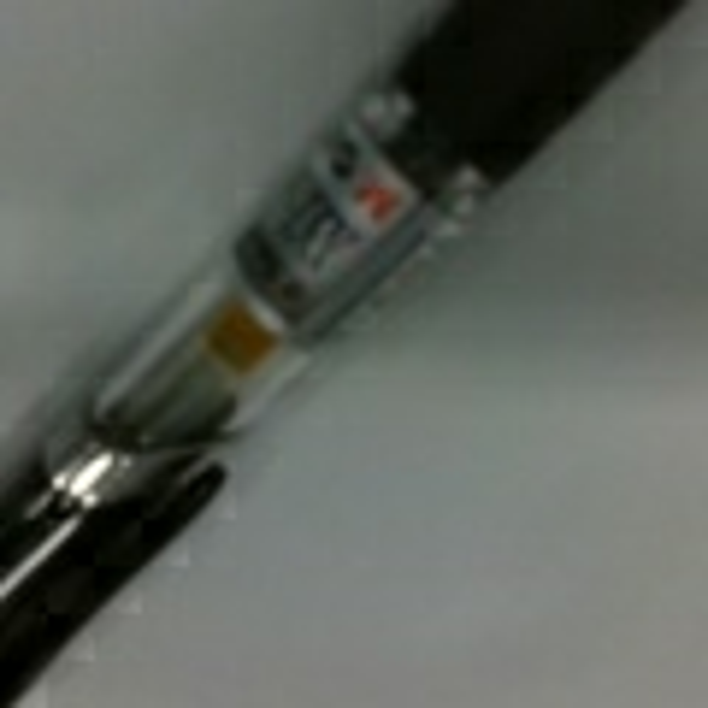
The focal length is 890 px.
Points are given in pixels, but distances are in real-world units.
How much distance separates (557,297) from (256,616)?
0.047m

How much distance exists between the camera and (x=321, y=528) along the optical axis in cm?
9.1

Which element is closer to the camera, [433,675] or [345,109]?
[345,109]

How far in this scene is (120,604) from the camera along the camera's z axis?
0.315 feet

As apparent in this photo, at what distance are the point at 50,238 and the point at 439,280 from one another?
34 millimetres

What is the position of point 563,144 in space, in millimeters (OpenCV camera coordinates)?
(15, -19, 73)

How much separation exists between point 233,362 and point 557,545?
40mm

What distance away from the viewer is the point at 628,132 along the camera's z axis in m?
0.072

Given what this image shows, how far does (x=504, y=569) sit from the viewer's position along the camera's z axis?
9.3 centimetres

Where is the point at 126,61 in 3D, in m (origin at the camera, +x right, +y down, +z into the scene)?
(-0.020, -0.024, 0.069)

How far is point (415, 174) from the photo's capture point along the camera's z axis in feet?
0.205

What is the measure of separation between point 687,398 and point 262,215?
4.3cm

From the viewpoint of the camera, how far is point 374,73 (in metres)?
0.070

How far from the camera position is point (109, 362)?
0.082m

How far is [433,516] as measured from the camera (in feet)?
0.297

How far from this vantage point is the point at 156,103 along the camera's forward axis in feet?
0.232

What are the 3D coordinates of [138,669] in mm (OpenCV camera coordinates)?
(-27, 32, 100)

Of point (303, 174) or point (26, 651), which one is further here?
point (26, 651)

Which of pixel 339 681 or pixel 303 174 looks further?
pixel 339 681

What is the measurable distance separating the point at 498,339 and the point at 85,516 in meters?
0.040

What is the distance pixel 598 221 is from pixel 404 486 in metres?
0.032
